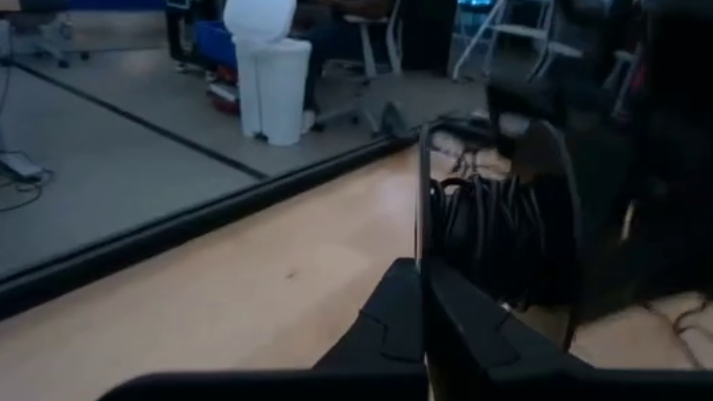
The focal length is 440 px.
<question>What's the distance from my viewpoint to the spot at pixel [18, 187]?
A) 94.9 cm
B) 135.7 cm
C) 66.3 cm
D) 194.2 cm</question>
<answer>D</answer>
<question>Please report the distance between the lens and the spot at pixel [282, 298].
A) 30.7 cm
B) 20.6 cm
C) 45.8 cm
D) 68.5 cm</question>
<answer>A</answer>
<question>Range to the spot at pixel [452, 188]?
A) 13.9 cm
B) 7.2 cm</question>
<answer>A</answer>
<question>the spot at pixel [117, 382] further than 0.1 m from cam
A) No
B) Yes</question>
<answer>B</answer>
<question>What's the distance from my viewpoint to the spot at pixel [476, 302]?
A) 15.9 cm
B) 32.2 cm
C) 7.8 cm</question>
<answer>C</answer>
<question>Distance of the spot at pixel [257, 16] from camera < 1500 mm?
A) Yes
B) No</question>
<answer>B</answer>
